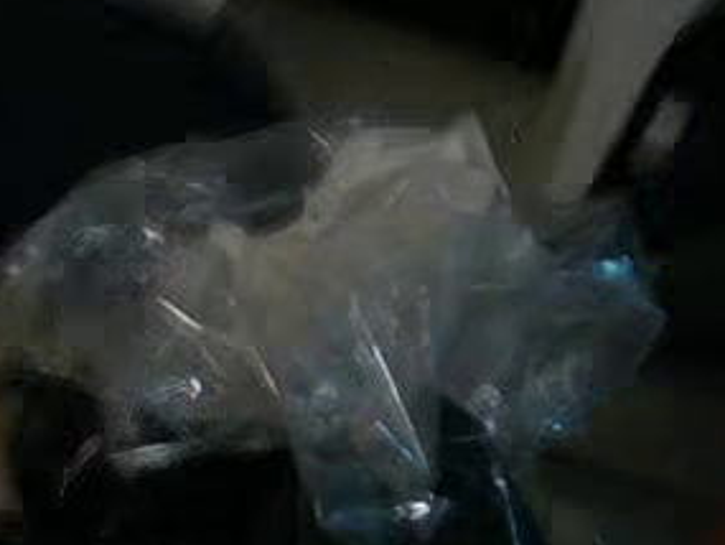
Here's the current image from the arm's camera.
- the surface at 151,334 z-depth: 11.2 centimeters.
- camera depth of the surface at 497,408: 10.5 centimeters.
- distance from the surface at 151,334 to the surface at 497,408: 3.8 centimeters.
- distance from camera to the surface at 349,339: 9.8 centimeters.
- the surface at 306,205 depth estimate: 11.7 centimeters.
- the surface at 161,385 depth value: 10.8 centimeters.
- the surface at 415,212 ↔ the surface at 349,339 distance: 2.0 centimeters.
